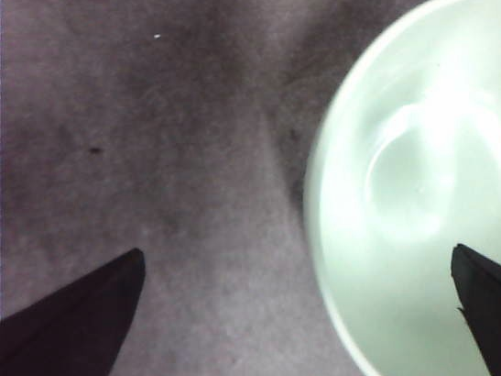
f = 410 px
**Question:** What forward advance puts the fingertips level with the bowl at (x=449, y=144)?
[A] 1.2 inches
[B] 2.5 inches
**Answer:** [B]

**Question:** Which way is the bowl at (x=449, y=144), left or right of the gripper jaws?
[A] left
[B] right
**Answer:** [B]

